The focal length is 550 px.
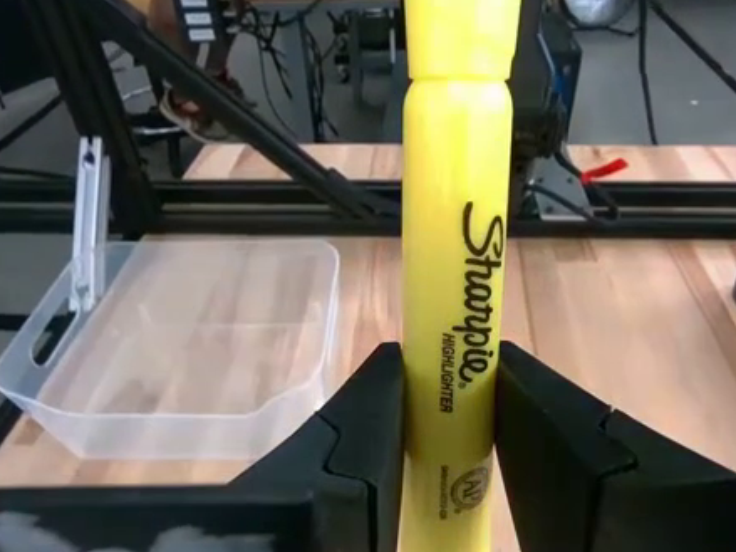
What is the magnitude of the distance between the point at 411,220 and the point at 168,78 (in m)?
0.435

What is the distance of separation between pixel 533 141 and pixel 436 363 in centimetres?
40.7

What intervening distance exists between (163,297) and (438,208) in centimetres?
45.3

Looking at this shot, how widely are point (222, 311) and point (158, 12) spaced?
140.6 cm

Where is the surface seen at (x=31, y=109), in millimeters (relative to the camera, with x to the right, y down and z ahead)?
(-1778, -878, 2988)

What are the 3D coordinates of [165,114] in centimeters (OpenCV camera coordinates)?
(-81.6, -65.1, 225.8)

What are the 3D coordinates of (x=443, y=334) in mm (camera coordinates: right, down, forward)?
(12, 9, 87)

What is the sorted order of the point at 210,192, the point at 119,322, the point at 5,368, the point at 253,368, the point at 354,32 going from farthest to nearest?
the point at 354,32, the point at 210,192, the point at 119,322, the point at 253,368, the point at 5,368

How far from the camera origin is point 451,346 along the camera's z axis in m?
0.087

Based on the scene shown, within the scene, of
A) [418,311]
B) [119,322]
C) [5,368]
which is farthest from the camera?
[119,322]

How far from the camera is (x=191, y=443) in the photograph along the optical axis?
353mm

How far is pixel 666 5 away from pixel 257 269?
4478mm

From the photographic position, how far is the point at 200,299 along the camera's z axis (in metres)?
0.486

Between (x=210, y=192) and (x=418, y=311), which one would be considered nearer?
(x=418, y=311)

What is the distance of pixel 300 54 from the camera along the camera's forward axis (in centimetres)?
146.9

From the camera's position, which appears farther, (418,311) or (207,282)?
(207,282)

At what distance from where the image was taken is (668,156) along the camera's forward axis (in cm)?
61.6

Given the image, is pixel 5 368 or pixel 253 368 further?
pixel 253 368

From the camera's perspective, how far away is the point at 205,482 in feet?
1.169

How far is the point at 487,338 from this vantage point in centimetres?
8.8

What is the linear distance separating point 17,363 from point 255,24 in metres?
1.383

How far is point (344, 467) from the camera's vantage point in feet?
0.199

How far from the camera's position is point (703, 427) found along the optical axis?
0.351 metres
